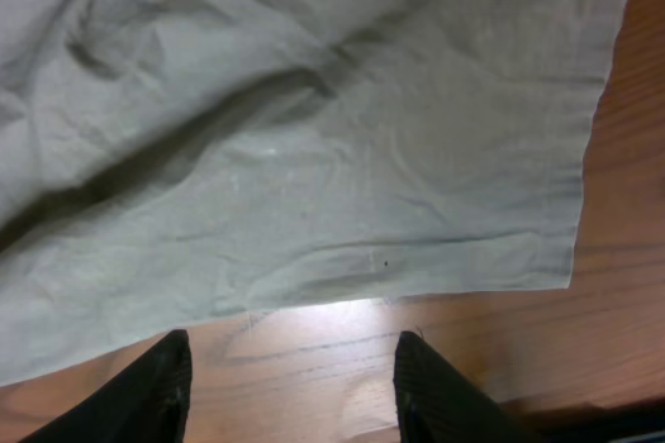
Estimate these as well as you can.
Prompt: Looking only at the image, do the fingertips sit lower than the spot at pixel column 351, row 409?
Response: no

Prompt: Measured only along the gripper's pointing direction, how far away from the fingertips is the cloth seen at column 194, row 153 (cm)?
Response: 12.8

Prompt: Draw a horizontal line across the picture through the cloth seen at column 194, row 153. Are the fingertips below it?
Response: yes

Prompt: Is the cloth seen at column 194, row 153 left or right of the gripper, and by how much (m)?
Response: left: 0.051

